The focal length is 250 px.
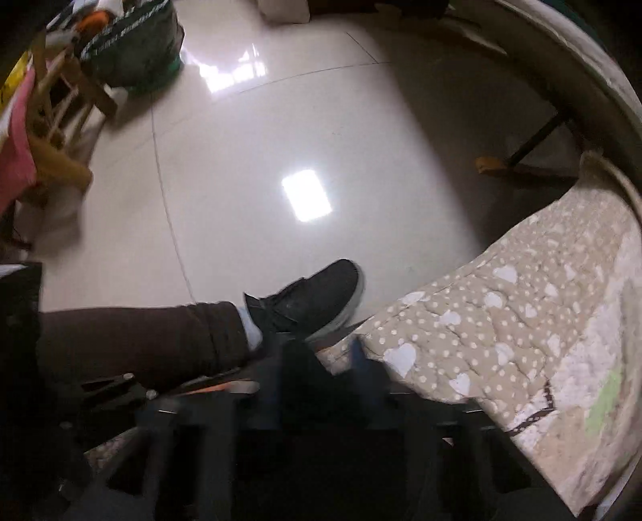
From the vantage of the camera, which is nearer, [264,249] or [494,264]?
[494,264]

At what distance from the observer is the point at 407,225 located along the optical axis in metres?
0.417

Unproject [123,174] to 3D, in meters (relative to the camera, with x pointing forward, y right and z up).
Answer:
(0.414, -0.461, 0.241)

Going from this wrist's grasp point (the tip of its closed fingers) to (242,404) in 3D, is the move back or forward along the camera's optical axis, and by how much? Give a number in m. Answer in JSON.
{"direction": "back", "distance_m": 0.060}

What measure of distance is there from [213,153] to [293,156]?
166 millimetres

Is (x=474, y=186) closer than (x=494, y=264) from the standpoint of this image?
No

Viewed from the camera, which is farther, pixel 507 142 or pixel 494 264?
pixel 507 142

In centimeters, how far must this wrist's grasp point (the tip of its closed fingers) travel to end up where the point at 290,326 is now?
19.5

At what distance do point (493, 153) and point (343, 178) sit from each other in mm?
387

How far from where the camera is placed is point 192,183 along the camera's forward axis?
1.369 ft

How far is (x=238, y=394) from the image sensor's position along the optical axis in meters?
0.072

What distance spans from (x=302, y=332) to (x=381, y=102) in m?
0.501

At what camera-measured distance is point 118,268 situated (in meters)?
0.405

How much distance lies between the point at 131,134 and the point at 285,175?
1.504ft

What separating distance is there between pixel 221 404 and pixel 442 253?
44.0 centimetres

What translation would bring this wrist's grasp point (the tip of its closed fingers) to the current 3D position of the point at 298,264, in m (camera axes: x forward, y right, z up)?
(0.288, -0.033, 0.057)

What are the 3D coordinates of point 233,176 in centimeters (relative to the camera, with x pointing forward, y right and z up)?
(42.1, -15.9, 18.8)

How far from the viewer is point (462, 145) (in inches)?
16.78

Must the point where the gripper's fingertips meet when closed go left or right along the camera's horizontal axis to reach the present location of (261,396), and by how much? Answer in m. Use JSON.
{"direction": "left", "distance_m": 0.020}

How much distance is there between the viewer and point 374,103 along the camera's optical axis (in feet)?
1.424

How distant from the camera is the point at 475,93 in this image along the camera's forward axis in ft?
1.455

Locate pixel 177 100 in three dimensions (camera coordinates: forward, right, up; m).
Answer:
(0.428, -0.354, 0.445)

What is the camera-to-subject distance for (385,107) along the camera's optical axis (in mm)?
433

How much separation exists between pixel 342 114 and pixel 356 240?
0.274 meters

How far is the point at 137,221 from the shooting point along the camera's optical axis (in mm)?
410
